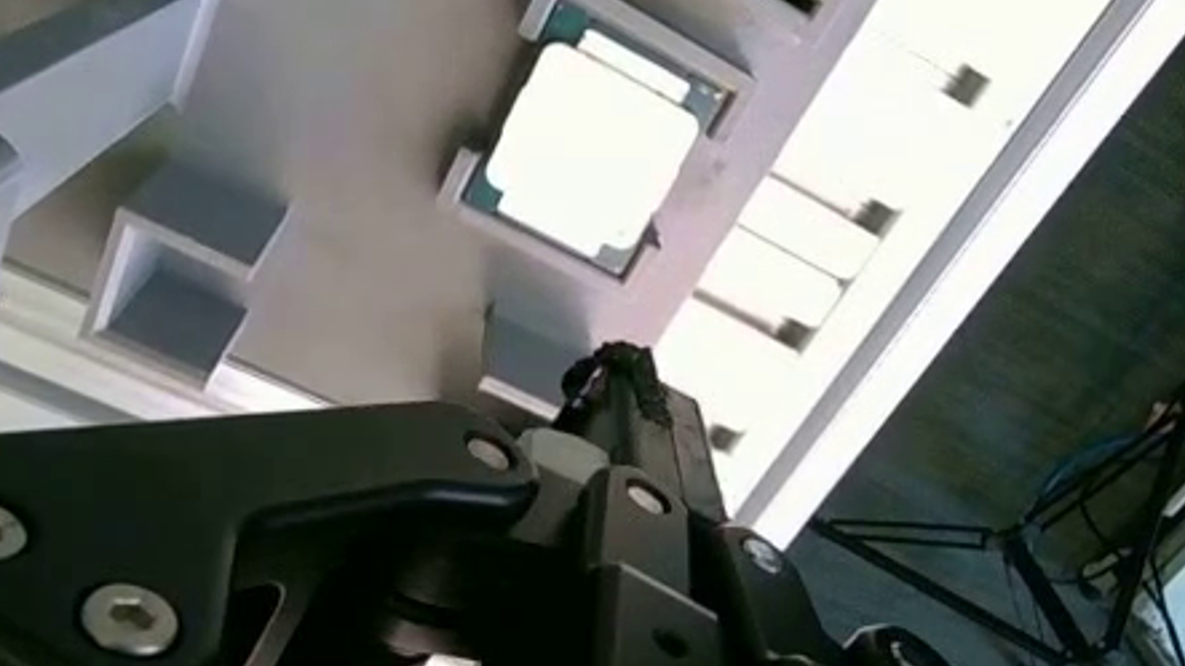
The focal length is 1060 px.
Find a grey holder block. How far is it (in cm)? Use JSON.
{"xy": [193, 239], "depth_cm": 24.7}
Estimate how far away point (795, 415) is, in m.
0.33
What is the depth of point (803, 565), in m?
1.40
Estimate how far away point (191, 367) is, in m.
0.27
